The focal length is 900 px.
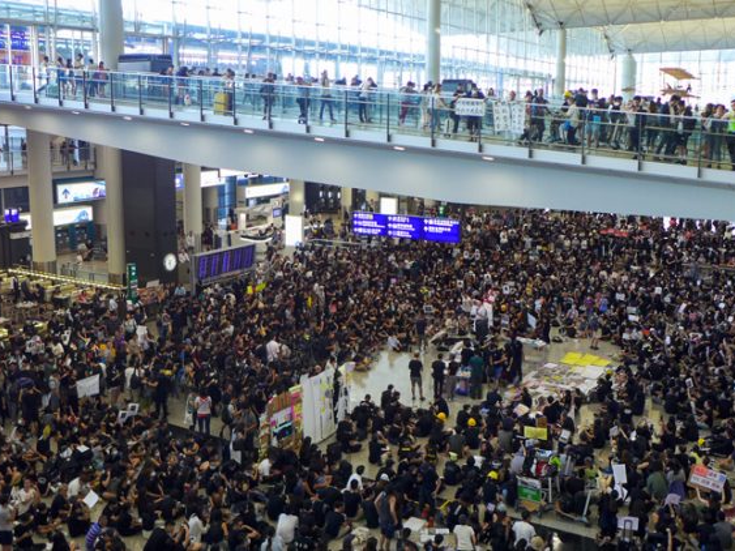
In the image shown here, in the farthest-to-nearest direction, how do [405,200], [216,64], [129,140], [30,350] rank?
[405,200] > [216,64] > [129,140] > [30,350]

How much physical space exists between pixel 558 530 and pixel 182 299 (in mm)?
13897

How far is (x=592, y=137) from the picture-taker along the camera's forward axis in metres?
16.7

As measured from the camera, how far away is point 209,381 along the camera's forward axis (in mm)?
17255

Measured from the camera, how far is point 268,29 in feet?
119

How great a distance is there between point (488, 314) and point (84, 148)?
71.3 feet

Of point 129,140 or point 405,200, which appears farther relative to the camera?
point 405,200

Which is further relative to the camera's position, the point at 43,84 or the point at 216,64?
the point at 216,64

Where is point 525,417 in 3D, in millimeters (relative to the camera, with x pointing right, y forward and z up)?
(2748, 15617, -2464)

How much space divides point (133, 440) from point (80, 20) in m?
22.5

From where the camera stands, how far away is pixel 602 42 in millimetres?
65714

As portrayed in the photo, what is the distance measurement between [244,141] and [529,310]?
8217mm

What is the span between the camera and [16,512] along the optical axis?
1273 centimetres

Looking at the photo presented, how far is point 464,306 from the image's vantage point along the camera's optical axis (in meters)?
23.9

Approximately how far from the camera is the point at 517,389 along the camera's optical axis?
63.7 feet

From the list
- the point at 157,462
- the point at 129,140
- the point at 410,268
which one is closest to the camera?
the point at 157,462

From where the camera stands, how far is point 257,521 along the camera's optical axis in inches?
482

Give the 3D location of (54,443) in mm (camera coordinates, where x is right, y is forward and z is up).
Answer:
(-5654, 16388, -3028)

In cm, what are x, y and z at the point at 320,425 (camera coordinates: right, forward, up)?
(-88, 1683, -279)

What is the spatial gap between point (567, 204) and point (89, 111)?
509 inches

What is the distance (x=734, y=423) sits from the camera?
597 inches

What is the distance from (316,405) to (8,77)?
15508 millimetres

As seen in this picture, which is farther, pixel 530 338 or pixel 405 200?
pixel 405 200
